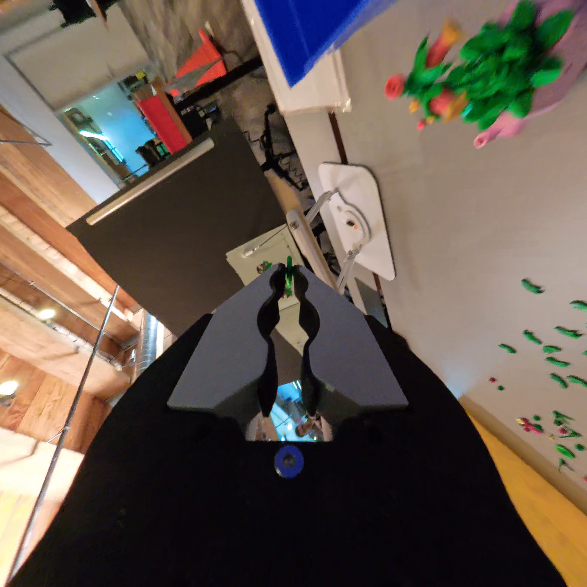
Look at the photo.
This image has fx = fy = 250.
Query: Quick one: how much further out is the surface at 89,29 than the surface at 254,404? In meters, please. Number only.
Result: 4.649
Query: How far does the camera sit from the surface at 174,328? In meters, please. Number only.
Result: 0.448
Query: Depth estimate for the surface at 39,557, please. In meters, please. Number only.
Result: 0.042
